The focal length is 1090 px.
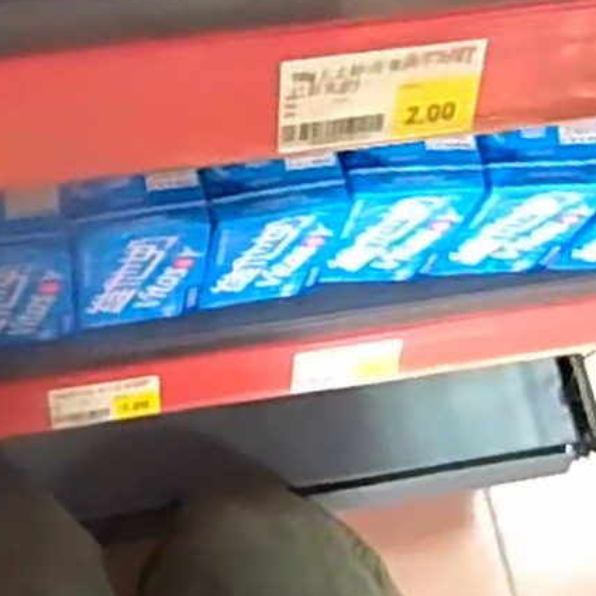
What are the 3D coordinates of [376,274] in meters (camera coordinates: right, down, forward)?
(0.042, -0.013, 0.601)

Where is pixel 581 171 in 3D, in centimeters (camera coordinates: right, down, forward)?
(13.2, -5.9, 54.0)

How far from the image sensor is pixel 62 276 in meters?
0.507

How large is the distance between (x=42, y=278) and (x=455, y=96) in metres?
0.244

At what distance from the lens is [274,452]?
945 millimetres

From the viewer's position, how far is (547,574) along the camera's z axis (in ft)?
3.331

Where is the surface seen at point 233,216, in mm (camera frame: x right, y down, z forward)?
(-30, -37, 504)

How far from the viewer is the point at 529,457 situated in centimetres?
92.1

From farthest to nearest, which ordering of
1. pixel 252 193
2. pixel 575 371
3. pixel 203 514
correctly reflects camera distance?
1. pixel 575 371
2. pixel 203 514
3. pixel 252 193

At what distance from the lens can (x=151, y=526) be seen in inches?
32.35

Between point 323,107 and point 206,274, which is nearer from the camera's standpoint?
point 323,107

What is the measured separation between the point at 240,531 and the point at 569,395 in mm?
332

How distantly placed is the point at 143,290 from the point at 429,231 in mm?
147

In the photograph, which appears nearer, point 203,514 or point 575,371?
point 203,514

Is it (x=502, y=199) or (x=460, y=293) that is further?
(x=460, y=293)

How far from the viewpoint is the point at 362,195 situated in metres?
0.519

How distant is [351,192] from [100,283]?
0.128 metres

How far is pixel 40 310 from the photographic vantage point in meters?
0.530

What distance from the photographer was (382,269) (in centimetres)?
59.8

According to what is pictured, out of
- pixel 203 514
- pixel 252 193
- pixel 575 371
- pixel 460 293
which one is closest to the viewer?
pixel 252 193

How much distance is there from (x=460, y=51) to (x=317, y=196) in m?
0.194

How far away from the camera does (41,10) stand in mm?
302
